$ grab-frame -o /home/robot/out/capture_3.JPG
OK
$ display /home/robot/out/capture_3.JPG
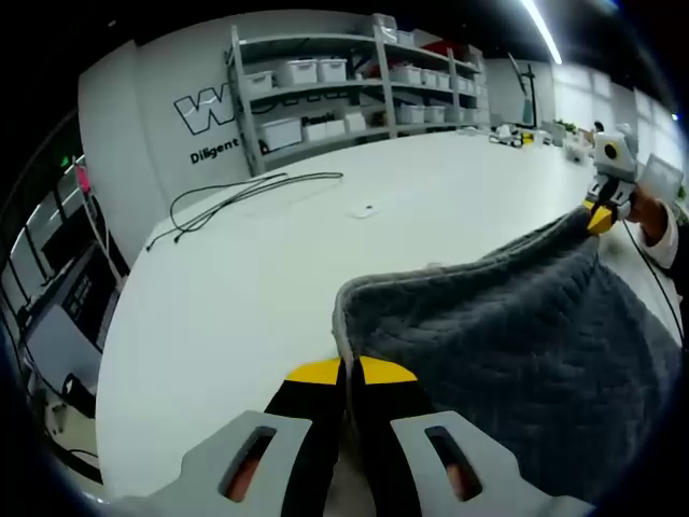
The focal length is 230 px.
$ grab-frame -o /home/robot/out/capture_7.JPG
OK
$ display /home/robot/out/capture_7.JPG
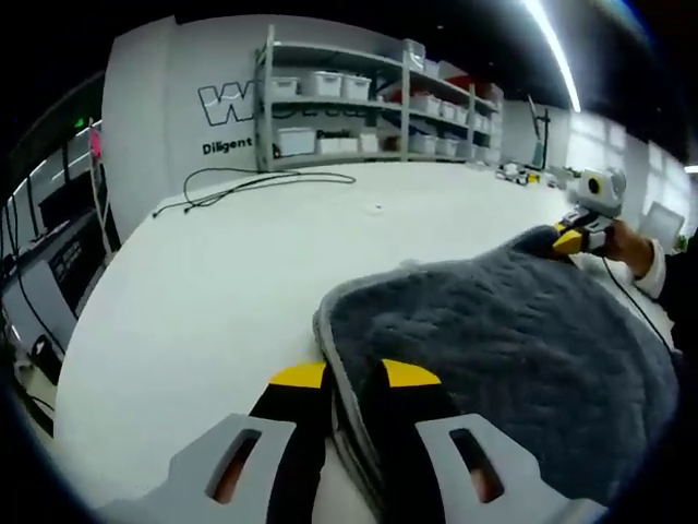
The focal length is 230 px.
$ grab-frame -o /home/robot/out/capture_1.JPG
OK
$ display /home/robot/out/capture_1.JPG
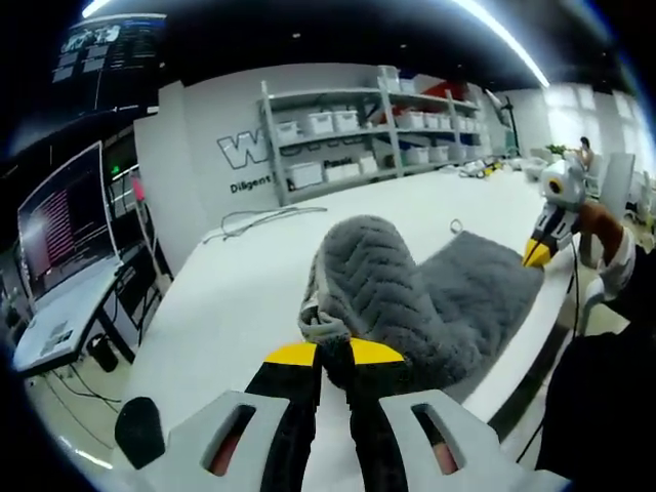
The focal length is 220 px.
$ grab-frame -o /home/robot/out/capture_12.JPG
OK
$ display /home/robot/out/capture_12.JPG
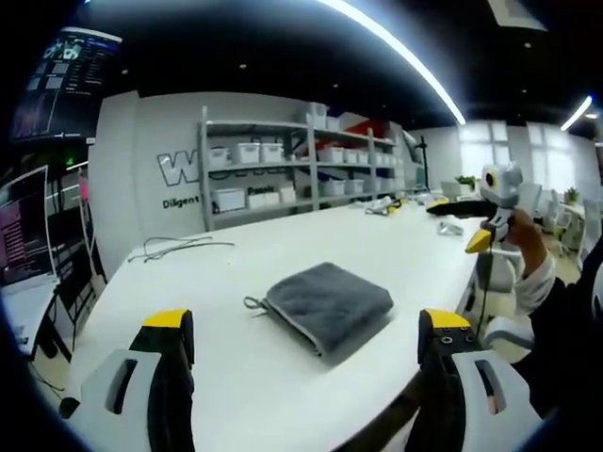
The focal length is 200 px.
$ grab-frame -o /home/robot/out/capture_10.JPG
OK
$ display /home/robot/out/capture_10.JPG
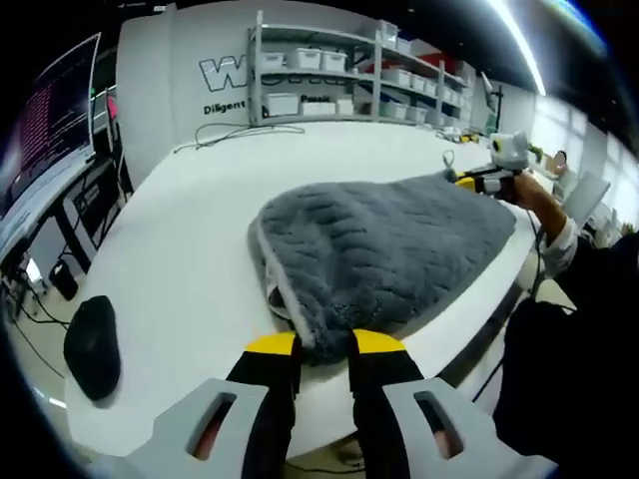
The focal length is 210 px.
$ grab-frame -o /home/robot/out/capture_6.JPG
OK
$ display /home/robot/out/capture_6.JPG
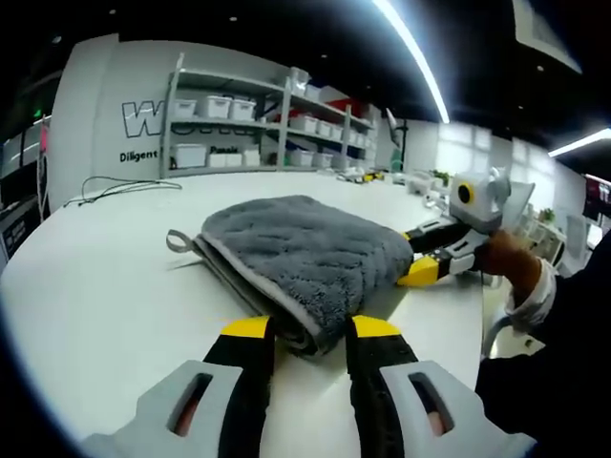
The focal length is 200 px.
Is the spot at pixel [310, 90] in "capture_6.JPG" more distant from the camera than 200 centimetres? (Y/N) Y.
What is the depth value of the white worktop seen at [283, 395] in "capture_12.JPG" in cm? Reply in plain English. Looking through the camera, the white worktop seen at [283, 395] in "capture_12.JPG" is about 18.1 centimetres away.
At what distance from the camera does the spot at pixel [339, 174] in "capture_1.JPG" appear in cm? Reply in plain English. From where the picture was taken, the spot at pixel [339, 174] in "capture_1.JPG" is about 265.4 centimetres away.
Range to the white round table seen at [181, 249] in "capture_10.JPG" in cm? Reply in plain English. From the look of it, the white round table seen at [181, 249] in "capture_10.JPG" is 19.5 centimetres from the camera.
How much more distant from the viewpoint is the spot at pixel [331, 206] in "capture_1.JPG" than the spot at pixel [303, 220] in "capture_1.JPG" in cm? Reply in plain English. The spot at pixel [331, 206] in "capture_1.JPG" is farther from the camera than the spot at pixel [303, 220] in "capture_1.JPG" by 14.2 centimetres.
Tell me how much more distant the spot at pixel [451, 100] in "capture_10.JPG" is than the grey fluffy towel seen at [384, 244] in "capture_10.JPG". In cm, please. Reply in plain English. Behind the grey fluffy towel seen at [384, 244] in "capture_10.JPG", at a greater camera distance, sits the spot at pixel [451, 100] in "capture_10.JPG", by 272.1 centimetres.
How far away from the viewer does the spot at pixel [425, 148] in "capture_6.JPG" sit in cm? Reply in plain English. From the lens, the spot at pixel [425, 148] in "capture_6.JPG" is about 495.8 centimetres away.
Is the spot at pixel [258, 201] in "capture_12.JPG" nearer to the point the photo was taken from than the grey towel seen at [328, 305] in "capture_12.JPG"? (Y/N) N.
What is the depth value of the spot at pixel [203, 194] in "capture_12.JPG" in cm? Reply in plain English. The estimated depth of the spot at pixel [203, 194] in "capture_12.JPG" from the camera is 253.9 centimetres.
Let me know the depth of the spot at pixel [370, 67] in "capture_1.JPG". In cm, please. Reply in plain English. From the lens, the spot at pixel [370, 67] in "capture_1.JPG" is about 268.5 centimetres away.
